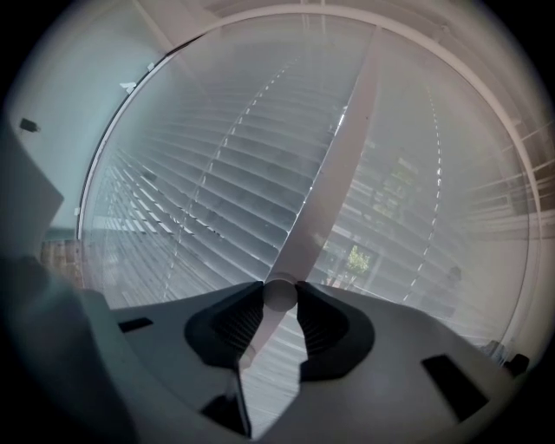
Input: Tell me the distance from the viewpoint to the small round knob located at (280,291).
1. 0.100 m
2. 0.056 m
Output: 1
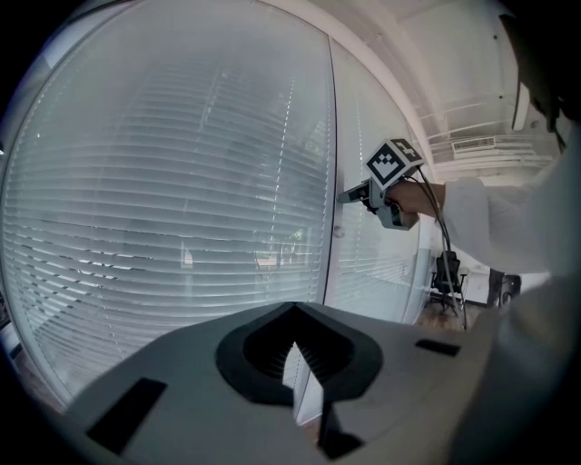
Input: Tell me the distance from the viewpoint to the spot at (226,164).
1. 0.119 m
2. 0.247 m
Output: 2
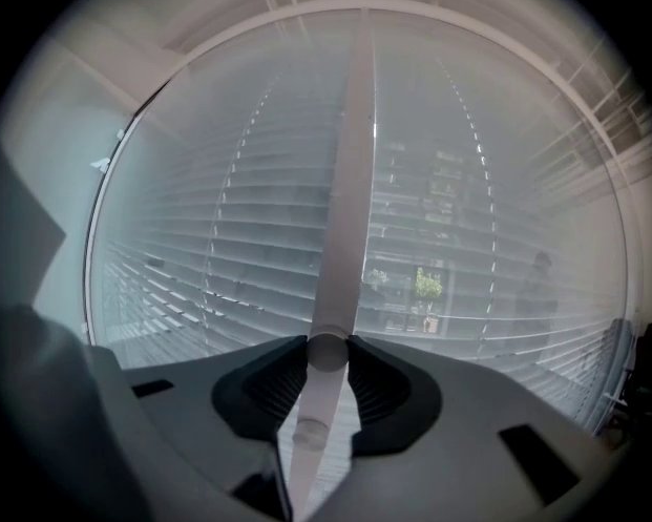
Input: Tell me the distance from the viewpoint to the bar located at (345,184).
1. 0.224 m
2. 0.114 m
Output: 2
